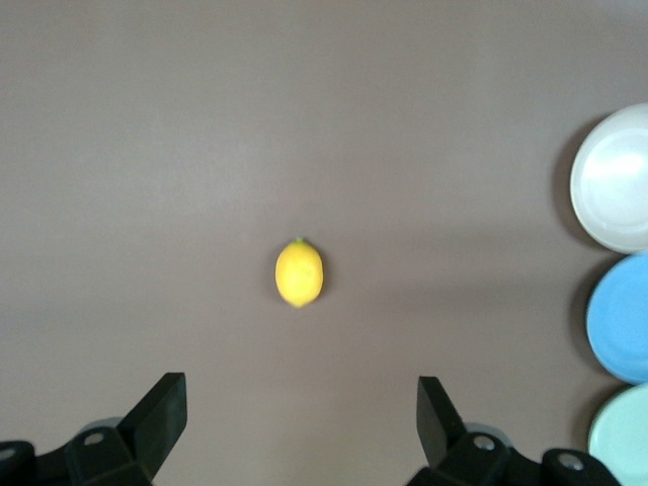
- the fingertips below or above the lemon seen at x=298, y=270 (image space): below
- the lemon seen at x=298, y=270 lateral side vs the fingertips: left
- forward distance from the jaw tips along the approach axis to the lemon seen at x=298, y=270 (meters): 0.36
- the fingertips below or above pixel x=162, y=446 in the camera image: above
